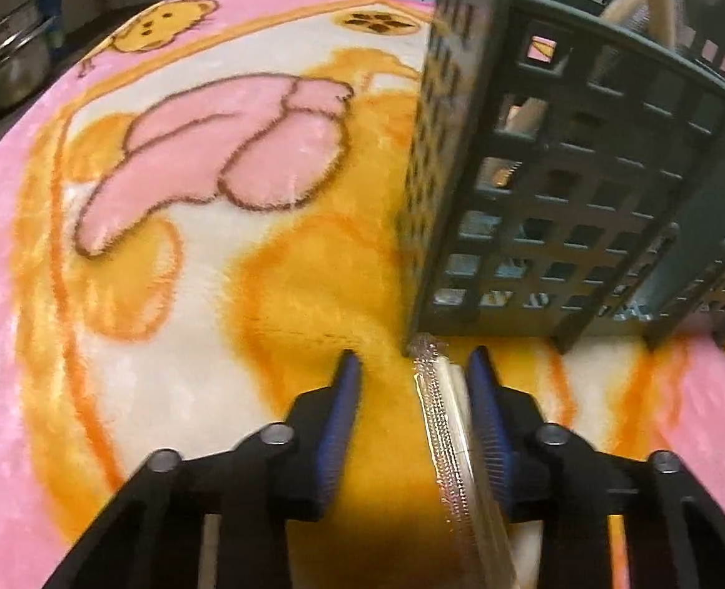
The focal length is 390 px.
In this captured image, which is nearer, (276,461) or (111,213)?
(276,461)

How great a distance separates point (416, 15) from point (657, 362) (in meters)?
0.421

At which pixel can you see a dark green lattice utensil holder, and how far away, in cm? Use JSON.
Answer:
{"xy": [597, 200], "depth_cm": 7.3}

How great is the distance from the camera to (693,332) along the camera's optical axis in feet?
0.426

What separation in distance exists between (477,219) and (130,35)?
17.43 inches

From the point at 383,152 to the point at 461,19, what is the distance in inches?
4.96

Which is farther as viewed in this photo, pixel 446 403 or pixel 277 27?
pixel 277 27

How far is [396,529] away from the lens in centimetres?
9.2

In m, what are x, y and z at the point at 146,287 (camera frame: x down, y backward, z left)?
(-0.001, -0.130, 0.082)

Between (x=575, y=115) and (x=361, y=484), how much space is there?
0.104 meters

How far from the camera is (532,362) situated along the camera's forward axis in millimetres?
123

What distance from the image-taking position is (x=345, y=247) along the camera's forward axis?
14.7cm

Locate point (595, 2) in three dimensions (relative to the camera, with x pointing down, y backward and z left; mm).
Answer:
(-97, -82, -74)

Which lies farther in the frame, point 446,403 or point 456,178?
point 446,403

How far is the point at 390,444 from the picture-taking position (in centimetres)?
10.7

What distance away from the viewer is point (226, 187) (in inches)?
6.38

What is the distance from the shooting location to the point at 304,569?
0.277ft

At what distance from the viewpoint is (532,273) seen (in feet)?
0.313
